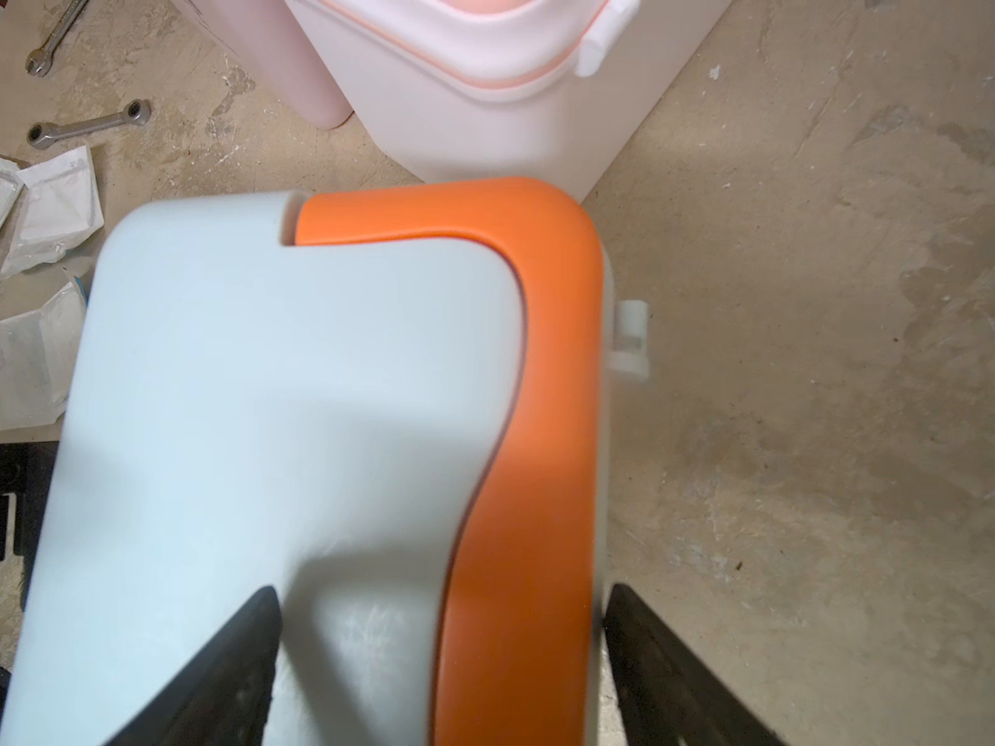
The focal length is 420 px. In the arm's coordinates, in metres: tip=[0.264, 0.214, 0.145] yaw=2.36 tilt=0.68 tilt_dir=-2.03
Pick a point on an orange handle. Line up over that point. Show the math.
Orange handle: at (531, 386)
Going straight down, the gripper lands at: (441, 610)
Gap right in the picture ≈ 0.021 m
Gap up in the picture ≈ 0.047 m
Picture right, in the arm's axes = (cos(yaw), sin(yaw)) = (cos(2.36), sin(2.36)) = (-0.710, 0.704)
Picture up, in the arm's axes = (-sin(yaw), cos(yaw)) = (-0.704, -0.710)
Move = gap right × picture right + gap up × picture up = 0.021 × (-0.710, 0.704) + 0.047 × (-0.704, -0.710) = (-0.048, -0.019) m
Target = tip + move = (0.264, 0.214) + (-0.048, -0.019) = (0.216, 0.195) m
Length of the move = √((-0.048)² + (-0.019)²) = 0.052 m
Lined up before moving (within 0.02 m)? 0.052 ≥ 0.02, so no
